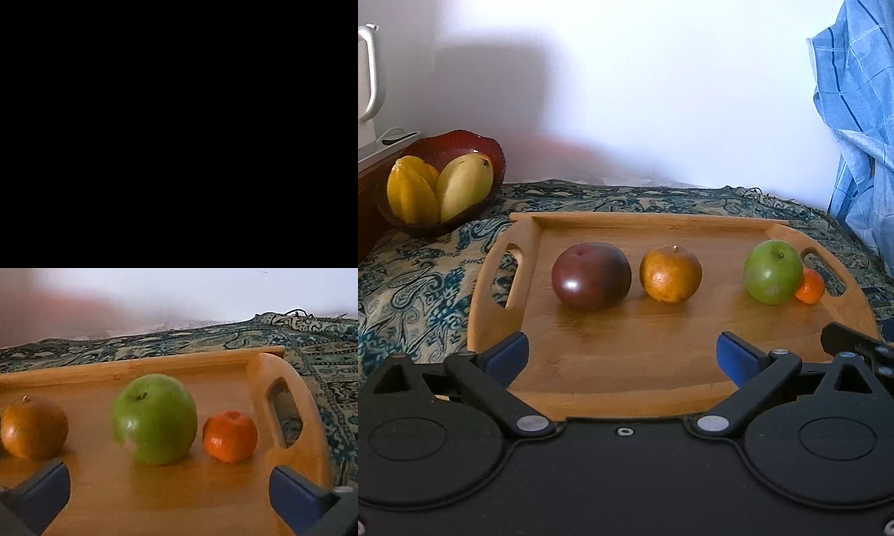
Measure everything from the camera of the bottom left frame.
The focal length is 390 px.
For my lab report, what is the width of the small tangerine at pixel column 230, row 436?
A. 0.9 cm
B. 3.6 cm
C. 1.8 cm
B. 3.6 cm
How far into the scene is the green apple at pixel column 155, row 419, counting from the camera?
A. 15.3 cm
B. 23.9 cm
B. 23.9 cm
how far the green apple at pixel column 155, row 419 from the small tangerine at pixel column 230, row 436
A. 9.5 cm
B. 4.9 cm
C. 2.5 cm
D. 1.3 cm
B. 4.9 cm
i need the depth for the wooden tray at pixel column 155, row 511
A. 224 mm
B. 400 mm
A. 224 mm
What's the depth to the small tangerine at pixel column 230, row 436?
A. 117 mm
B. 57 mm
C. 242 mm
C. 242 mm
